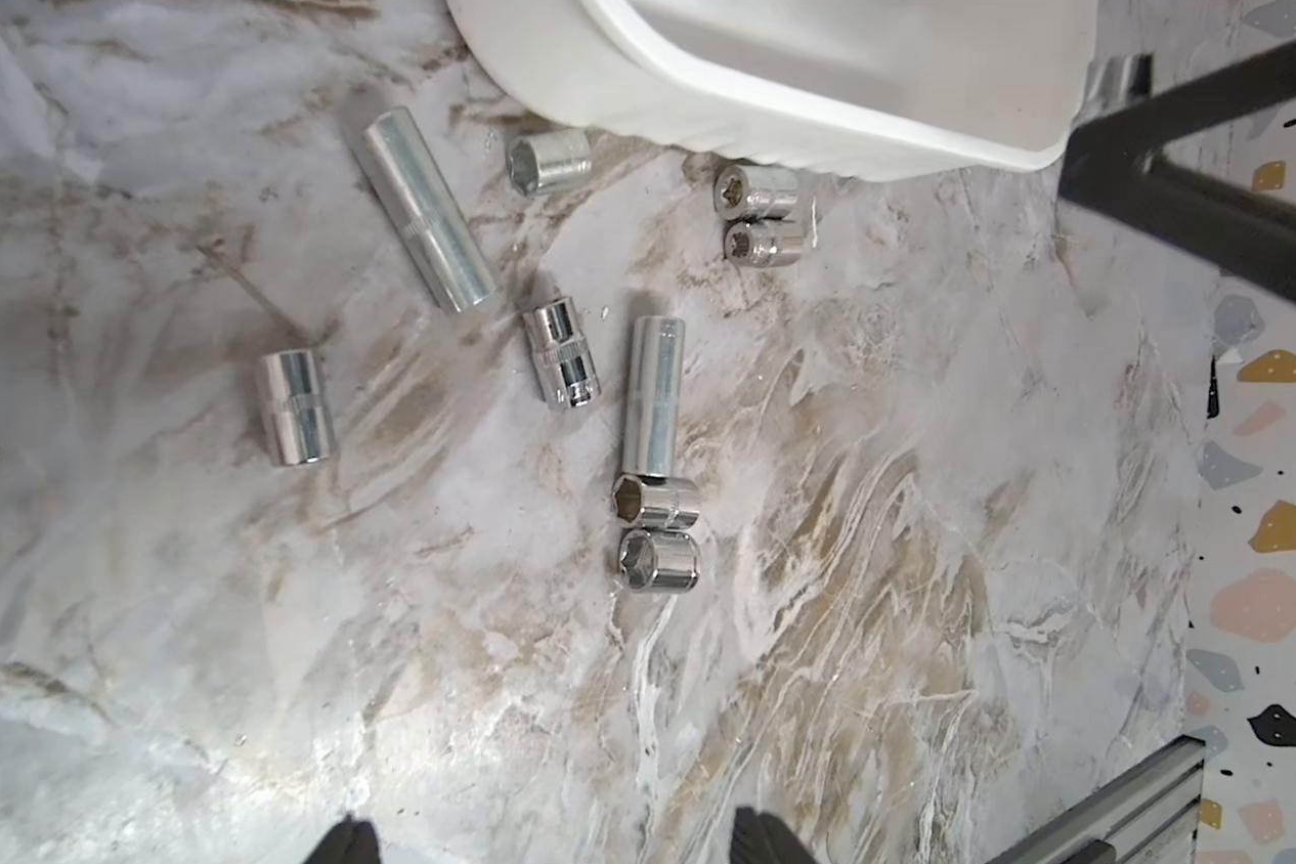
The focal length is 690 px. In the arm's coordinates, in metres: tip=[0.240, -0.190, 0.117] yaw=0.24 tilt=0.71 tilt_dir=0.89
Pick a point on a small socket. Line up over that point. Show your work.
Small socket: pixel (649, 503)
Going straight down, the gripper lands at: (335, 647)
Error right in the image ≈ 0.093 m
Error up in the image ≈ 0.031 m
Image right, in the arm's axes = (cos(yaw), sin(yaw)) = (cos(0.24), sin(0.24)) = (0.971, 0.238)
Image up, in the arm's axes = (-sin(yaw), cos(yaw)) = (-0.238, 0.971)
Move = error right × image right + error up × image up = 0.093 × (0.971, 0.238) + 0.031 × (-0.238, 0.971) = (0.083, 0.052) m
Target = tip + move = (0.240, -0.190) + (0.083, 0.052) = (0.323, -0.138) m
Distance to move = √(0.083² + 0.052²) = 0.098 m
Already lined up (within 0.02 m)? 0.098 ≥ 0.02, so no
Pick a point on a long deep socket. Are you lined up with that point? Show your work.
Long deep socket: pixel (390, 148)
Going straight down, the gripper lands at: (335, 647)
Error right in the image ≈ 0.010 m
Error up in the image ≈ 0.117 m
Image right, in the arm's axes = (cos(yaw), sin(yaw)) = (cos(0.24), sin(0.24)) = (0.971, 0.238)
Image up, in the arm's axes = (-sin(yaw), cos(yaw)) = (-0.238, 0.971)
Move = error right × image right + error up × image up = 0.010 × (0.971, 0.238) + 0.117 × (-0.238, 0.971) = (-0.018, 0.116) m
Target = tip + move = (0.240, -0.190) + (-0.018, 0.116) = (0.222, -0.074) m
Distance to move = √((-0.018)² + 0.116²) = 0.117 m
Lined up (within 0.02 m)? 0.117 ≥ 0.02, so no
